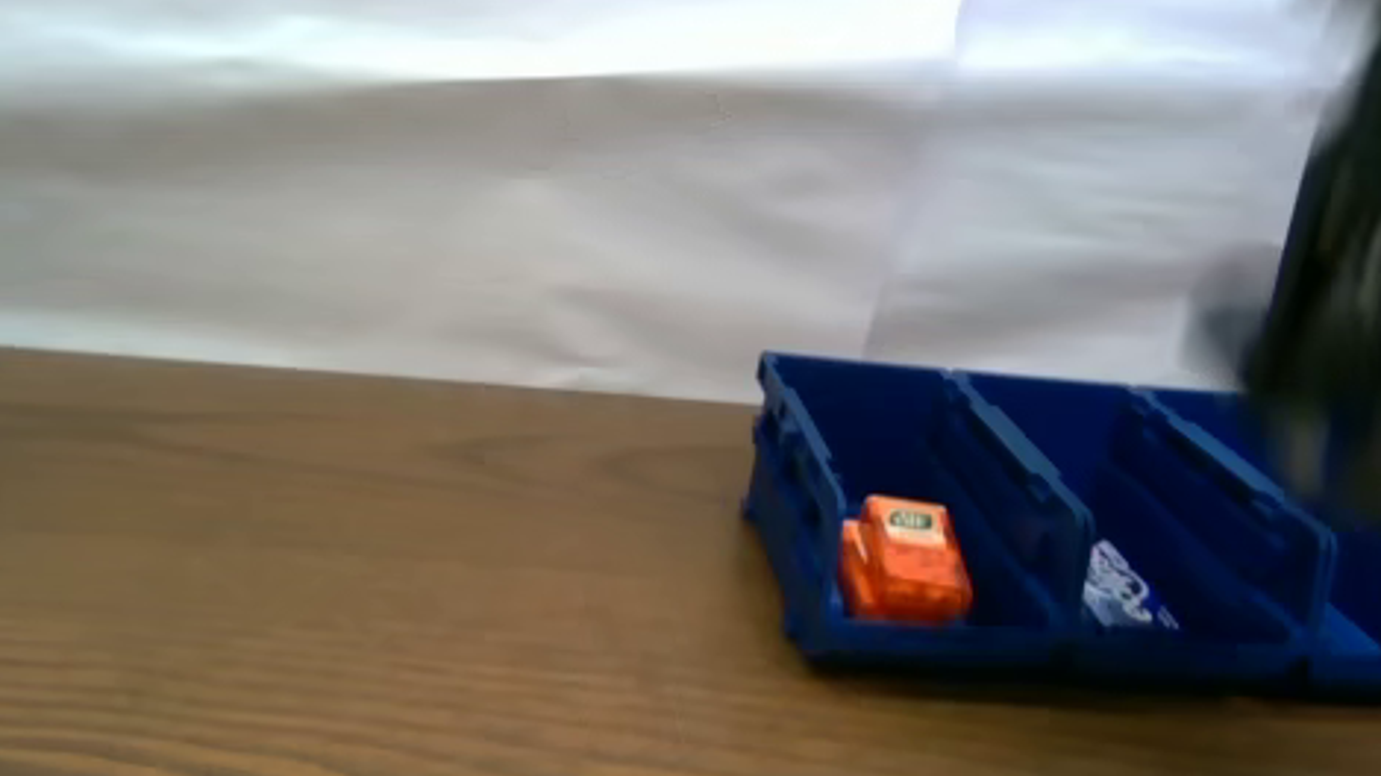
Side to side, the width of the orange candy at pixel x=906, y=557 is about 4 cm.
The estimated depth of the tray at pixel x=1285, y=654 from the camera is 37 cm.
